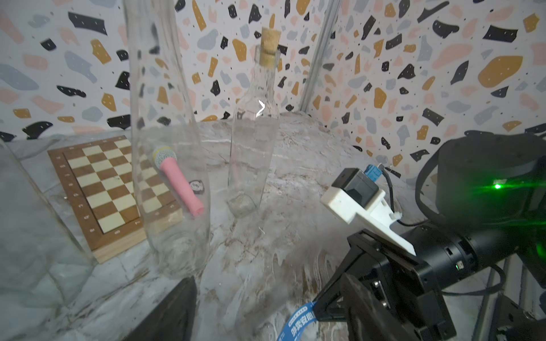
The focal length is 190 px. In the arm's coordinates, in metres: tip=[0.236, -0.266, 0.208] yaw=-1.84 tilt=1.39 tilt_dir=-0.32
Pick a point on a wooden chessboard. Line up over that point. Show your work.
Wooden chessboard: pixel (103, 182)
Going straight down, the gripper lands: below the picture
Error right in the picture ≈ -0.246 m
Error up in the picture ≈ 0.203 m
Picture right, in the arm's axes = (cos(yaw), sin(yaw)) = (cos(-1.84), sin(-1.84)) = (-0.266, -0.964)
Picture up, in the arm's axes = (-sin(yaw), cos(yaw)) = (0.964, -0.266)
Move = error right × picture right + error up × picture up = -0.246 × (-0.266, -0.964) + 0.203 × (0.964, -0.266) = (0.261, 0.183) m
Goal = tip + move = (0.236, -0.266) + (0.261, 0.183) = (0.497, -0.083) m
Length of the move = √(0.261² + 0.183²) = 0.319 m
Lined up before the move (within 0.02 m)? 0.319 ≥ 0.02, so no
